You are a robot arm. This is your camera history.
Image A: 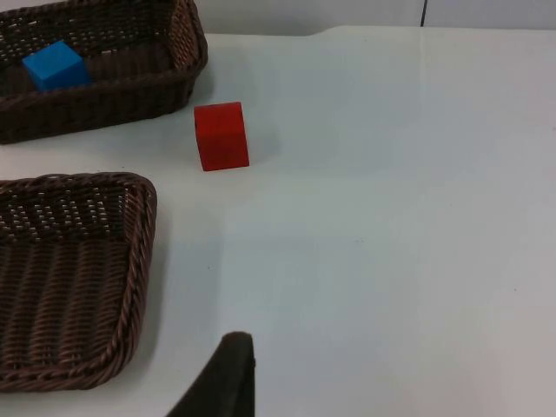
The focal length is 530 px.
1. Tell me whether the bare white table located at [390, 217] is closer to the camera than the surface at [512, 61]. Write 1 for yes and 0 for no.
1
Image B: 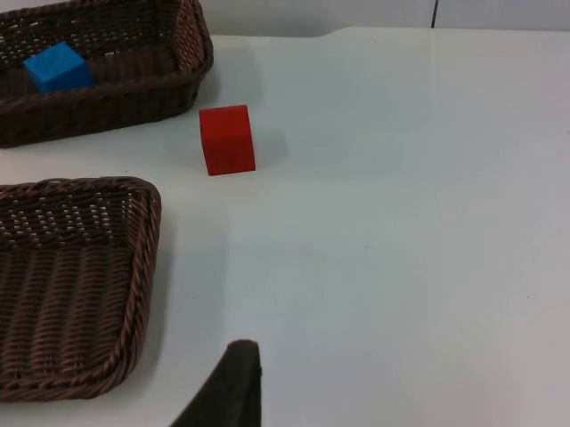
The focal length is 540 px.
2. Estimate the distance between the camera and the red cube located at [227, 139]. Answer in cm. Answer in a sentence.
The camera is 52.5 cm from the red cube located at [227, 139].
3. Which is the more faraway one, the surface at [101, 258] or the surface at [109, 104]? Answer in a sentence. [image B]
The surface at [109, 104] is the farther one.
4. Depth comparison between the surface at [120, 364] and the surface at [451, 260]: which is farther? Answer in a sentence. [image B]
The surface at [451, 260] lies farther out.
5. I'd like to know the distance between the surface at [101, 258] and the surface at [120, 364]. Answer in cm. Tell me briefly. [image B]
Looks like 14.3 cm.
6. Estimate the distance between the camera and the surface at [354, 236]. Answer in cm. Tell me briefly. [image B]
About 49.7 cm from the camera.
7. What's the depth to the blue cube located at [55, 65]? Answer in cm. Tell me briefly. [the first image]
57.4 cm or so.
